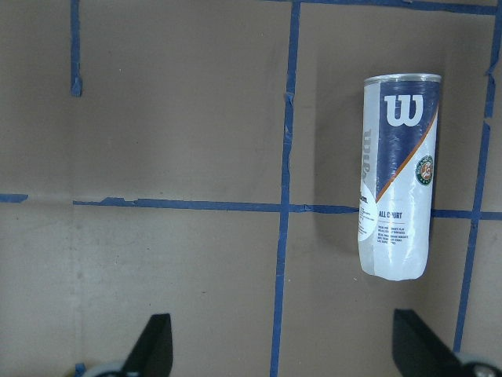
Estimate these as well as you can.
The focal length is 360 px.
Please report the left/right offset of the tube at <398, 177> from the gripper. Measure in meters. 0.135 m to the right
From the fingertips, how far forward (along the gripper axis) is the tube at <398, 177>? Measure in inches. about 8.4 in
